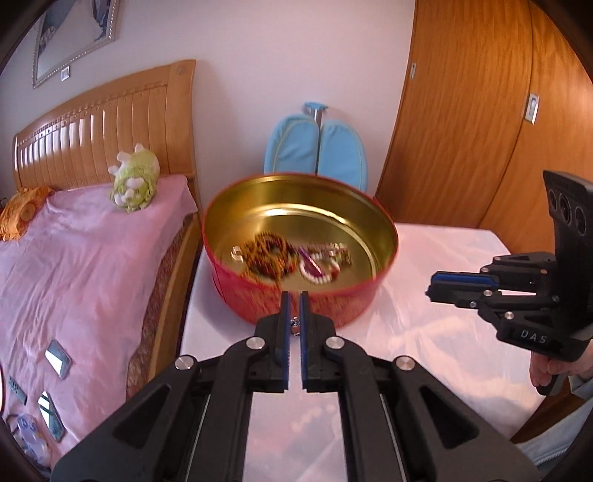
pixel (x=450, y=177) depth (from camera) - 731 millimeters
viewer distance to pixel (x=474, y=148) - 572 millimeters
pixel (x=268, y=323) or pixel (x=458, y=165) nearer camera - pixel (x=268, y=323)
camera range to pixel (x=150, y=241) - 662 millimeters
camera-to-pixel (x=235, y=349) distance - 77 millimeters
